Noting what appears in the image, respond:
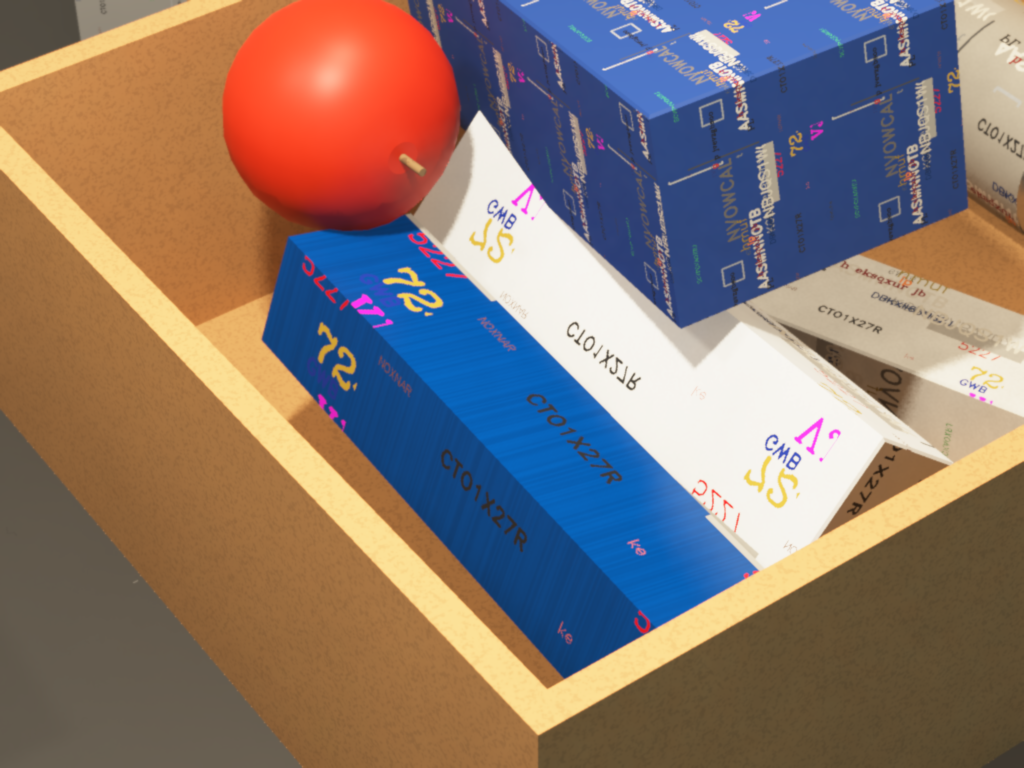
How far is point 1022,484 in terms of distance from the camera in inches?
23.61

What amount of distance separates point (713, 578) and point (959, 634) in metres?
0.065

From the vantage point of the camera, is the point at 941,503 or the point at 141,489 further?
the point at 141,489

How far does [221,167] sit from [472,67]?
3.81 inches

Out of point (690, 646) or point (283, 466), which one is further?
point (283, 466)

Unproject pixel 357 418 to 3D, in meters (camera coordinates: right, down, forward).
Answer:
(-0.044, 0.010, 0.698)

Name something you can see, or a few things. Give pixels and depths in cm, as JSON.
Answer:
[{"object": "box", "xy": [494, 443], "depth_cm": 65.6}]

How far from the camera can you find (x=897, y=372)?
745mm

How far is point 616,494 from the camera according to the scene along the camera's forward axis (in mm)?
653

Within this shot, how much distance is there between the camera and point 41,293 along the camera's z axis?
0.702m

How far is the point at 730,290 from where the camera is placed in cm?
66.2

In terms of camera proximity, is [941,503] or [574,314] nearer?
[941,503]

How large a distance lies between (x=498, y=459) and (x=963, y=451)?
0.568 feet

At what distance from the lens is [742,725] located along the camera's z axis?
0.582m

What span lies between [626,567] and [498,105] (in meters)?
0.168

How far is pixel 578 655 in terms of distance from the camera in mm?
640

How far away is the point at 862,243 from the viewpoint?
67.4cm

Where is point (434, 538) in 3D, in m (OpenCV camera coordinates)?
(-0.024, 0.047, 0.740)
